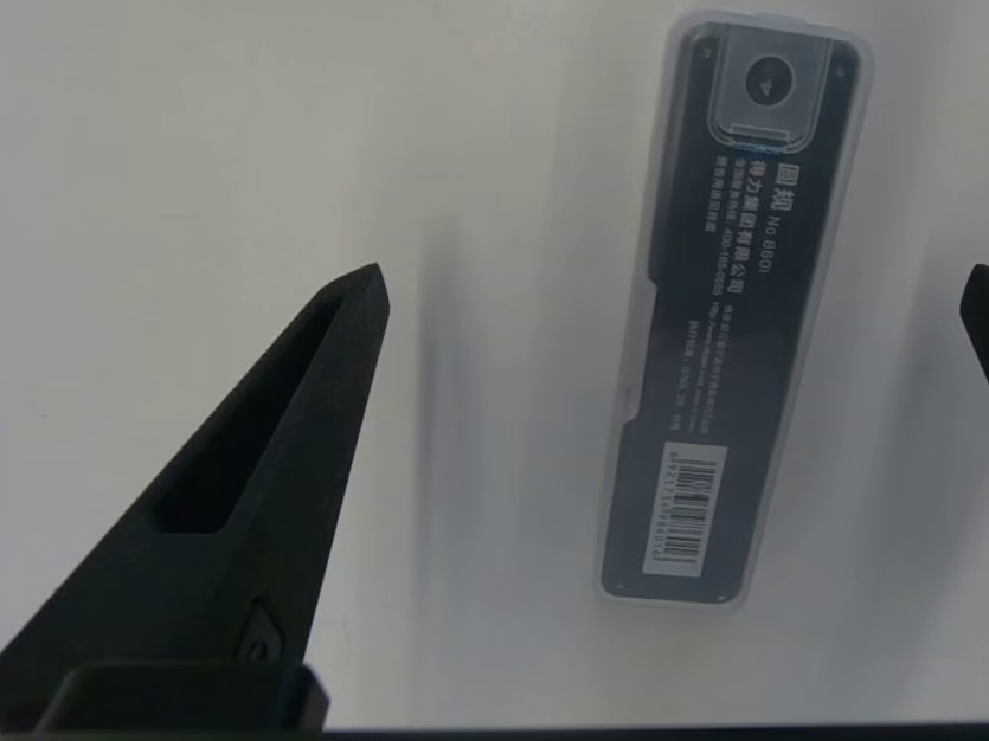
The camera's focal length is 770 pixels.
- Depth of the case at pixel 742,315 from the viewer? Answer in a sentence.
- Measured from the camera, the case at pixel 742,315 is 0.153 meters away.
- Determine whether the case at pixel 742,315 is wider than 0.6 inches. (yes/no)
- Yes
